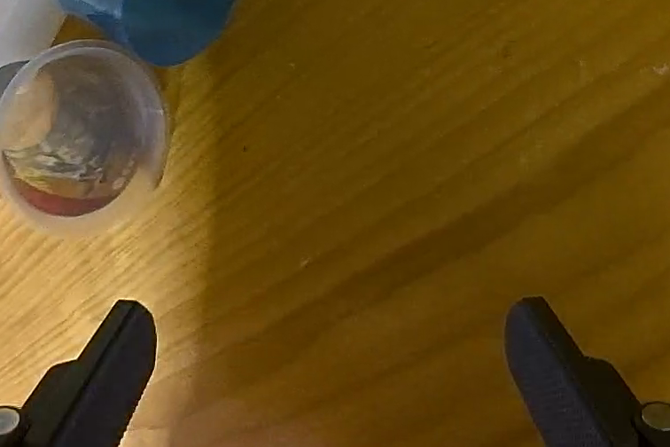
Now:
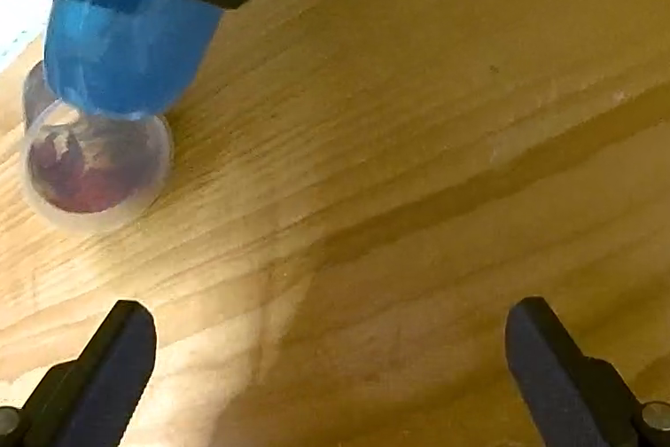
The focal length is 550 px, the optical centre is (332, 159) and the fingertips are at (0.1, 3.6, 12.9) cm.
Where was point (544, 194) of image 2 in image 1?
[588, 203]
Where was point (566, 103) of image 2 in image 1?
[599, 87]
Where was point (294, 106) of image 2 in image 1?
[272, 130]
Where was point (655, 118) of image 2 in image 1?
out of view
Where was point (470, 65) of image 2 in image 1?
[472, 53]
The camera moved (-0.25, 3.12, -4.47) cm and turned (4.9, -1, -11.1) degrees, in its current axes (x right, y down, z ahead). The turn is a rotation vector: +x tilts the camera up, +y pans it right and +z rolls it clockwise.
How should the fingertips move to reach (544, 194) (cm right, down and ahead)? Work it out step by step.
In image 1: (588, 203)
Lens distortion: large, but it has little effect on this depth
Corrected for the turn = (588, 203) rotated by (-4.9, 1, 11.1) degrees = (585, 302)
Disparity in y = 302 − 194 = 108 px
Pixels from centre = 302 − 159 = 143 px
Depth = (focal length × move down − pixels from centre × move ahead) ÷ disparity = (550 × 3.12 − 143 × (-4.47)) ÷ 108 = (1716 − (-639.21)) ÷ 108 = 2355.21 ÷ 108 = 21.8 cm
Right of the camera ≈ 8.9 cm
Down from the camera ≈ 1.5 cm
Offset = (right, down, depth) − fingertips = (8.9, 1.5, 21.8) − (0.1, 3.6, 12.9) = (8.8, -2.1, 8.9) cm
Between the fingers? no
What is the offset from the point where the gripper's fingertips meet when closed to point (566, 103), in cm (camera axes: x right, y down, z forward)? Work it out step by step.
In image 1: (599, 87)
Lens distortion: large, but it has little effect on this depth
Corrected for the turn = (599, 87) rotated by (-4.9, 1, 11.1) degrees = (614, 188)
Disparity in y = 188 − 103 = 85 px
Pixels from centre = 188 − 159 = 29 px
Depth = (focal length × move down − pixels from centre × move ahead) ÷ disparity = (550 × 3.12 − 29 × (-4.47)) ÷ 85 = (1716 − (-129.63)) ÷ 85 = 1845.63 ÷ 85 = 21.7 cm
Right of the camera ≈ 10.0 cm
Down from the camera ≈ -2.4 cm
Offset = (right, down, depth) − fingertips = (10.0, -2.4, 21.7) − (0.1, 3.6, 12.9) = (9.9, -6.0, 8.8) cm
Between the fingers? no
